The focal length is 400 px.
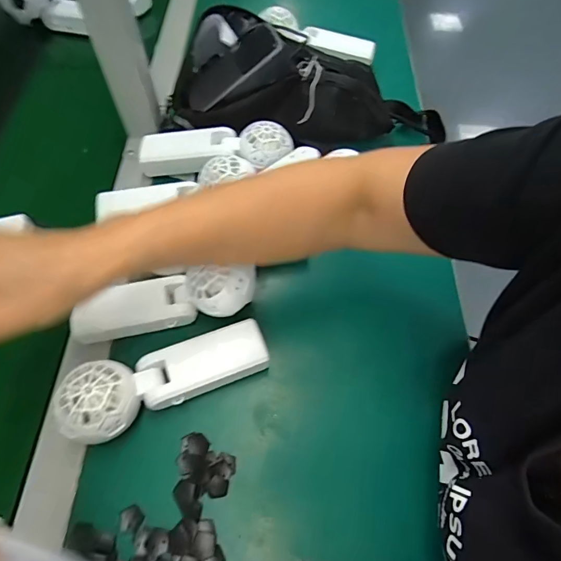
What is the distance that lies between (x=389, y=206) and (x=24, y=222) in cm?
38.0

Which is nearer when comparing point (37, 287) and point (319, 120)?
point (37, 287)

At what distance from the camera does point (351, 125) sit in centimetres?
49.1

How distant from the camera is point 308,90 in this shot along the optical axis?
475mm

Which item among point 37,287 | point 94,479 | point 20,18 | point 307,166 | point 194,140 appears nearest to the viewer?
point 37,287

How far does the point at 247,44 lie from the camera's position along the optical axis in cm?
47.3

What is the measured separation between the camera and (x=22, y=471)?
0.31 m

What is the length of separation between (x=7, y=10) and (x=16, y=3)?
23 millimetres

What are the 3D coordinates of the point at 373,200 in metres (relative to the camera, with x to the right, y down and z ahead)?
(0.069, -0.059, 0.292)

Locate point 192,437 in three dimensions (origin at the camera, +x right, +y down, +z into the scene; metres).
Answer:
(-0.075, 0.133, 0.338)

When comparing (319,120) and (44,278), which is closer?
(44,278)

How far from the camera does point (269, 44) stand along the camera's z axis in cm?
44.1

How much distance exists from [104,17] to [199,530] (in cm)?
46.3

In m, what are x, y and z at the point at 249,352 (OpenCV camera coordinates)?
(-0.027, 0.062, 0.345)

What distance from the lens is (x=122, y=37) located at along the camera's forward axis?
0.40 m

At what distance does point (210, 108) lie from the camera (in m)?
0.47

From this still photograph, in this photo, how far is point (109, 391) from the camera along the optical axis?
12.01 inches

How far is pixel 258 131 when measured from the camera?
17.18 inches

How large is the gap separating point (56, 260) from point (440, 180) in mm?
242

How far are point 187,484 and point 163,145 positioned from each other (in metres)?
0.35

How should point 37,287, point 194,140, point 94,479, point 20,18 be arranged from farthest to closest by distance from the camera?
1. point 20,18
2. point 194,140
3. point 94,479
4. point 37,287

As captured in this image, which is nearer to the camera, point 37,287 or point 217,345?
point 37,287
